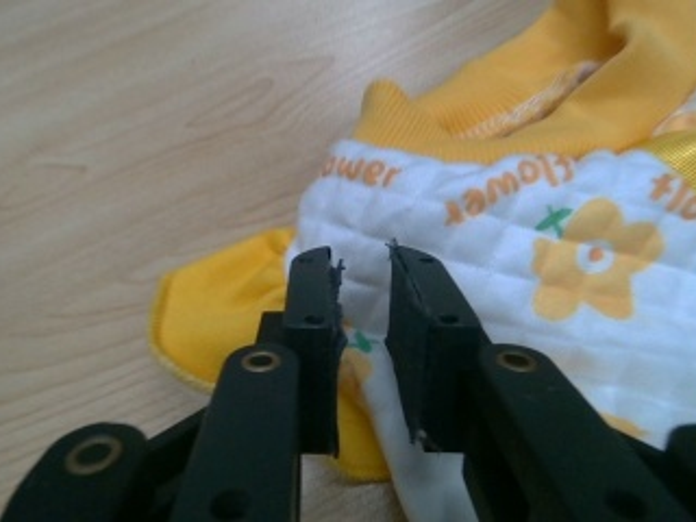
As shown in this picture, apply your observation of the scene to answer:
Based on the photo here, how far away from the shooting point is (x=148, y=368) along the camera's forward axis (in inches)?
4.85

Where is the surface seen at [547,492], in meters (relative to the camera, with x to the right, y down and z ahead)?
(0.021, 0.024, 0.051)

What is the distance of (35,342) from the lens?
0.417ft

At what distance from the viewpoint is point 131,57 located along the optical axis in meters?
0.187

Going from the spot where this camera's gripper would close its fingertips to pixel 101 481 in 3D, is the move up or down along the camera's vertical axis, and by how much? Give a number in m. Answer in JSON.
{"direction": "down", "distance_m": 0.017}

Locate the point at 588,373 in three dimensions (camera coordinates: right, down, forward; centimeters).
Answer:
(4.3, 2.0, 8.9)

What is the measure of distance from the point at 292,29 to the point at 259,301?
133mm

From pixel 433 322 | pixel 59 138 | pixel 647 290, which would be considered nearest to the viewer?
pixel 433 322

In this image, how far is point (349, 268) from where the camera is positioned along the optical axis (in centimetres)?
10.3

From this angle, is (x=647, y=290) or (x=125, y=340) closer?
(x=647, y=290)

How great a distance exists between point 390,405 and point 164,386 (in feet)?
0.201

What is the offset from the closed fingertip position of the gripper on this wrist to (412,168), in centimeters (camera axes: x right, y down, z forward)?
(1.3, -2.8, -0.8)

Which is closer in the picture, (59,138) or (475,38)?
(59,138)

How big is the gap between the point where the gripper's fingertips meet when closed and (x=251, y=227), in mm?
48

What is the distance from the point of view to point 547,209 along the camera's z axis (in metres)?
0.106

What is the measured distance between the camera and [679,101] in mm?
132

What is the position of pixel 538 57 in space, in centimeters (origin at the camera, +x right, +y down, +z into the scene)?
(6.1, -6.5, 15.6)

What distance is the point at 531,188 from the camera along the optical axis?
0.100 m

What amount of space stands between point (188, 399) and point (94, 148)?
106 mm

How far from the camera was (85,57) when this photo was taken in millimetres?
188

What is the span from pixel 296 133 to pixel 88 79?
0.303 ft

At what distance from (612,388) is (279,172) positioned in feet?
0.362

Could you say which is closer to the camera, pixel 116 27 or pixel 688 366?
pixel 688 366

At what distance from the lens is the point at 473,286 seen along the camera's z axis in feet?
0.314

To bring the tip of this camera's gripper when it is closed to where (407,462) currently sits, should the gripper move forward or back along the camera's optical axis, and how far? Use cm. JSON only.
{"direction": "back", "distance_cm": 2.8}

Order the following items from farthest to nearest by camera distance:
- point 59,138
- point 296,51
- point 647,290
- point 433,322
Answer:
point 296,51
point 59,138
point 647,290
point 433,322

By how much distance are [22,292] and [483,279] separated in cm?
13.1
